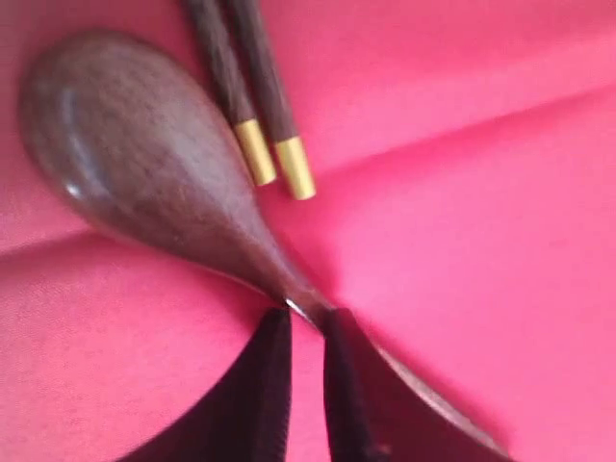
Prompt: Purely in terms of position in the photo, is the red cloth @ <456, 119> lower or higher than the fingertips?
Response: In the photo, the red cloth @ <456, 119> appears higher than the fingertips.

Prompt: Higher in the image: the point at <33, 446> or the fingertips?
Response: In the image, the fingertips appear higher than the point at <33, 446>.

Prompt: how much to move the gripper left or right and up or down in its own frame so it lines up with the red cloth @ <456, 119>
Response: Shift 0.040 m right and 0.052 m up.

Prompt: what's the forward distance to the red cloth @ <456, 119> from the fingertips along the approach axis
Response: Around 0.029 m to go.

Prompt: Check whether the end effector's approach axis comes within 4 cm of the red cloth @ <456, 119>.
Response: no

